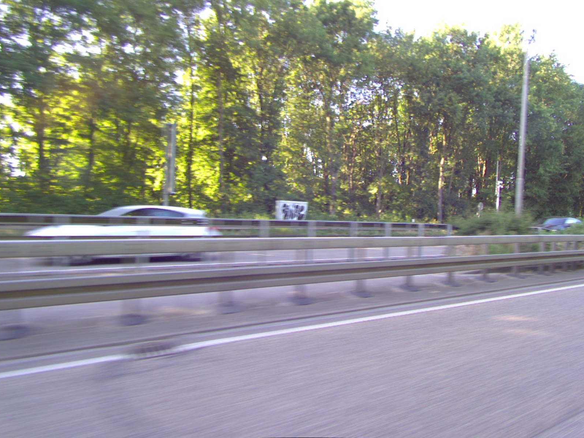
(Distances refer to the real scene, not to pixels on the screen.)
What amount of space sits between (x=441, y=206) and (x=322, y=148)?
49.7 feet

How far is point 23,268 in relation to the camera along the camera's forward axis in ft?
25.4

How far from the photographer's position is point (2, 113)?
69.9ft

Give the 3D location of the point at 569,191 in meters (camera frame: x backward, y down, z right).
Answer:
(-44.29, -3.45, 35.26)

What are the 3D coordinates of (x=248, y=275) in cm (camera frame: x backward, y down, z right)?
(-552, 82, -67)

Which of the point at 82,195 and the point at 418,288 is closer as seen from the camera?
the point at 418,288

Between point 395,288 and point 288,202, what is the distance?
17908 mm

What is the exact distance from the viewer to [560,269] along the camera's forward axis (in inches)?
408

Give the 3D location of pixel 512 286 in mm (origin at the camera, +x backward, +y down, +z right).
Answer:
(-8032, 1486, 5063)

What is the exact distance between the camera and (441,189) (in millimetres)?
39045

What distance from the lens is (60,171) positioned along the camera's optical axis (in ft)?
64.2

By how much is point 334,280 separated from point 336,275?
147 cm

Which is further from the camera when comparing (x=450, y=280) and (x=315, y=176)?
(x=315, y=176)

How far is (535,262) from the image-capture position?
10440 millimetres

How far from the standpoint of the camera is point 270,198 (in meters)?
27.3

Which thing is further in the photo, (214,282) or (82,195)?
(82,195)

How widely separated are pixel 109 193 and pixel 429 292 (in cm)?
1846

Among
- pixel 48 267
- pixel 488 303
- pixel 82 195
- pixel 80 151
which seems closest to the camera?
pixel 488 303

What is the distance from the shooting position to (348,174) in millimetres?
39457

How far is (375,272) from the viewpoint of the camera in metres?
6.61

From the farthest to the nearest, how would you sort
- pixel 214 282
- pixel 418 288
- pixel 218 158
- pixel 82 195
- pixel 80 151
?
pixel 218 158 → pixel 80 151 → pixel 82 195 → pixel 418 288 → pixel 214 282

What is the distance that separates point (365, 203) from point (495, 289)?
30713 millimetres

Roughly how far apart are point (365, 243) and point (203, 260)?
364cm
